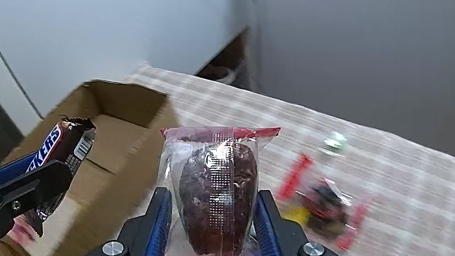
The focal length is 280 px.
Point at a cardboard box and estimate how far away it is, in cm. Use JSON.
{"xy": [131, 115], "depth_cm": 36.2}
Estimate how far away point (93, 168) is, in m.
0.324
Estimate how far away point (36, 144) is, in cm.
31.9
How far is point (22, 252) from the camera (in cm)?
21.4
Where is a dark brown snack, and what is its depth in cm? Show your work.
Location: (218, 180)
Edges: (178, 192), (254, 201)
Apparent size = √((254 - 178)² + (201 - 192)²) = 77 px
Real size ≈ 3.0 cm
Depth = focal length × real size / apparent size = 280 × 3.0 / 77 = 10.9 cm
